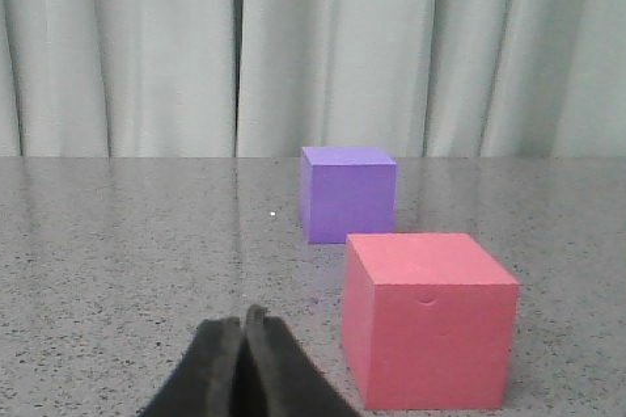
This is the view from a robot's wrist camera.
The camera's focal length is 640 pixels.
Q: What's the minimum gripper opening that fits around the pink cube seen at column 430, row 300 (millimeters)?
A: 81
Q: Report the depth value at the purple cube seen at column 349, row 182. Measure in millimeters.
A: 459
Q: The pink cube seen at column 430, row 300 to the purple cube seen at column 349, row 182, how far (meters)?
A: 0.198
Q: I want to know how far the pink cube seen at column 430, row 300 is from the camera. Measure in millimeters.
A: 271
